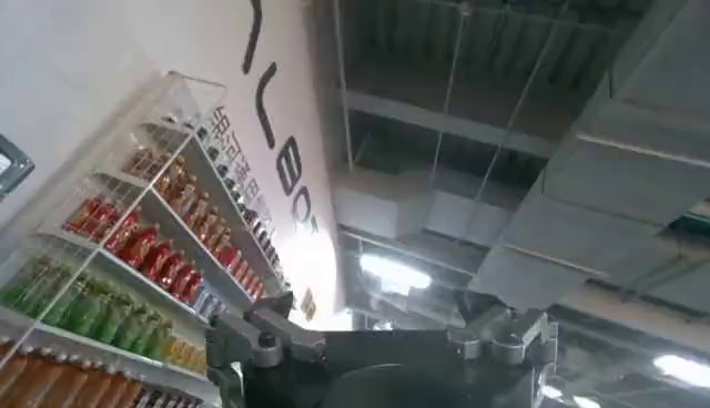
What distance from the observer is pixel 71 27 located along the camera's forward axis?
3.533ft

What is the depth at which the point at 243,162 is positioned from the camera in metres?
2.055

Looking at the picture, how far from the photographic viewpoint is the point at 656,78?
1.318m

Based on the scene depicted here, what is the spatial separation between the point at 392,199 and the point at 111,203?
2102 millimetres

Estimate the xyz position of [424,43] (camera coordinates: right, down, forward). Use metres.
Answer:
(0.476, -1.173, 2.560)

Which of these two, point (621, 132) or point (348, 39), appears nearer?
point (621, 132)

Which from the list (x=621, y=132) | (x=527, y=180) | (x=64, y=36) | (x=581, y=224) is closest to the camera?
(x=64, y=36)

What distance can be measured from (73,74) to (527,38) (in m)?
2.286

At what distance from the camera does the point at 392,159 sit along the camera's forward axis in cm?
325.9

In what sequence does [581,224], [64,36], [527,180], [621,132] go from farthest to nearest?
[527,180] → [581,224] → [621,132] → [64,36]

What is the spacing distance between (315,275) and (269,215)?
4.526 ft

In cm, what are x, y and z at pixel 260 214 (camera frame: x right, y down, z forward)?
(-64.2, 3.6, 239.1)

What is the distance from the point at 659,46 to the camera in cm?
122.9

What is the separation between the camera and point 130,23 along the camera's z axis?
4.046 feet

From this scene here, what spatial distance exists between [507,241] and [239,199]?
74.81 inches

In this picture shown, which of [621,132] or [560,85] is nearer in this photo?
[621,132]

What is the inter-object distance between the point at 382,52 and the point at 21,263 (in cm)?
245.8

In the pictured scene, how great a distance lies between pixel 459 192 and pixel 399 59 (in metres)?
1.122

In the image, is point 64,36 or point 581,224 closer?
point 64,36

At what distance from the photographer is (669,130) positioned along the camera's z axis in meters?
1.445

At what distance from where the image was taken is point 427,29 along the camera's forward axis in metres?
2.465

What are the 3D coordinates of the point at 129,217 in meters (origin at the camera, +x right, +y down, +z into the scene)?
(-0.803, 0.031, 1.262)

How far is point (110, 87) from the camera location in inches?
48.60
